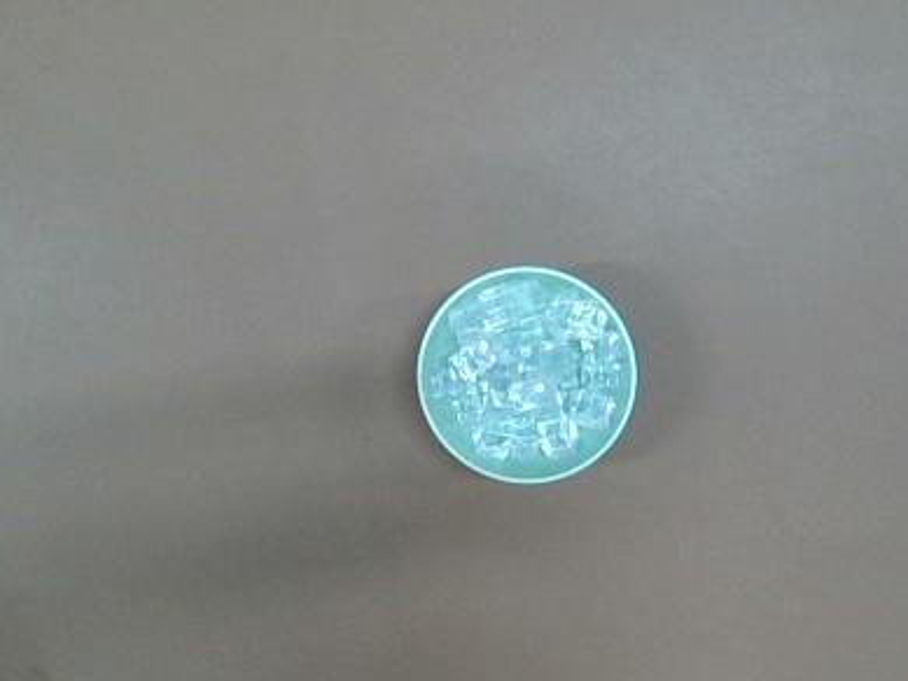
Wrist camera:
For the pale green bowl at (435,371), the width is 13.7 centimetres.
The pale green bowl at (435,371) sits 56.2 centimetres from the camera.
